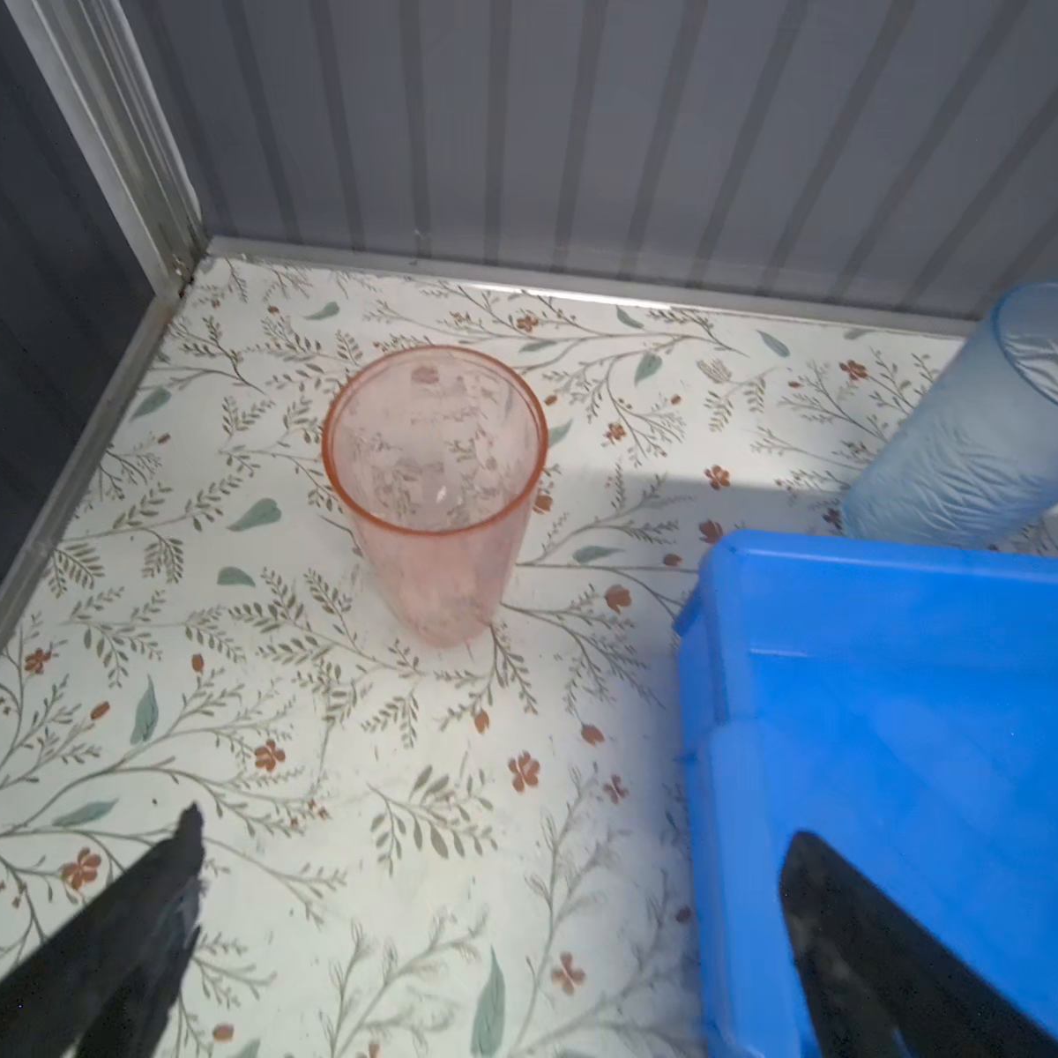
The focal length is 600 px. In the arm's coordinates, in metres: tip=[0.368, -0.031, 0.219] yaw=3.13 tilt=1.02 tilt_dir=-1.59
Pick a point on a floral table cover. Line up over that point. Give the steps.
Floral table cover: pixel (450, 897)
Going straight down, the gripper lands at: (470, 907)
Offset right in the picture ≈ -0.010 m
Offset up in the picture ≈ 0.004 m
Picture right, in the arm's axes = (cos(yaw), sin(yaw)) = (cos(3.13), sin(3.13)) = (-1.000, 0.012)
Picture up, in the arm's axes = (-sin(yaw), cos(yaw)) = (-0.012, -1.000)
Move = offset right × picture right + offset up × picture up = -0.010 × (-1.000, 0.012) + 0.004 × (-0.012, -1.000) = (0.010, -0.004) m
New position = tip + move = (0.368, -0.031) + (0.010, -0.004) = (0.378, -0.035) m
Distance to move = √(0.010² + (-0.004)²) = 0.011 m
Already lined up (within 0.02 m)? 0.011 < 0.02, so yes
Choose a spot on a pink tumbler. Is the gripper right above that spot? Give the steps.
Pink tumbler: pixel (432, 545)
Going straight down, the gripper lands at: (470, 907)
Offset right in the picture ≈ -0.015 m
Offset up in the picture ≈ 0.101 m
Picture right, in the arm's axes = (cos(yaw), sin(yaw)) = (cos(3.13), sin(3.13)) = (-1.000, 0.012)
Picture up, in the arm's axes = (-sin(yaw), cos(yaw)) = (-0.012, -1.000)
Move = offset right × picture right + offset up × picture up = -0.015 × (-1.000, 0.012) + 0.101 × (-0.012, -1.000) = (0.014, -0.101) m
New position = tip + move = (0.368, -0.031) + (0.014, -0.101) = (0.382, -0.132) m
Distance to move = √(0.014² + (-0.101)²) = 0.102 m
Lined up (within 0.02 m)? 0.102 ≥ 0.02, so no
